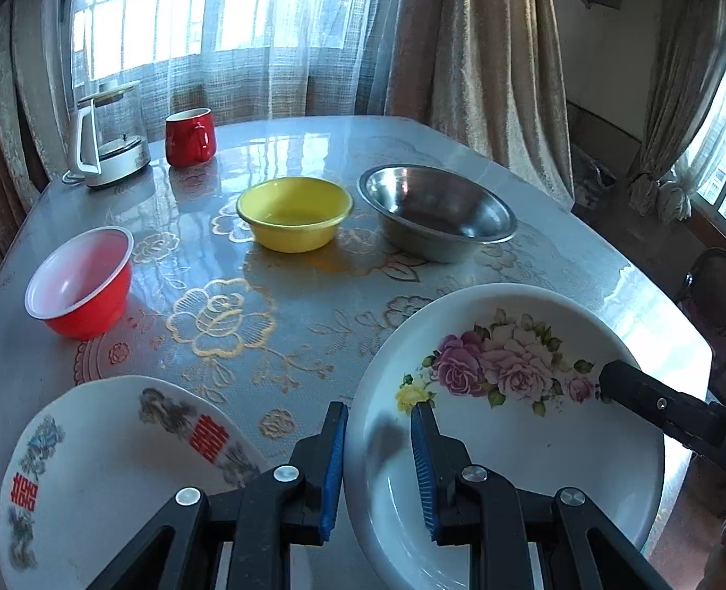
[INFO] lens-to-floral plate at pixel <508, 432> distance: 131 millimetres
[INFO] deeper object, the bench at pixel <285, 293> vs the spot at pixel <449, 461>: the bench at pixel <285, 293>
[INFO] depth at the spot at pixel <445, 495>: 64 millimetres
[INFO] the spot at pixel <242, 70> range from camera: 771 millimetres
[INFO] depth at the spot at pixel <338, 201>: 334 millimetres
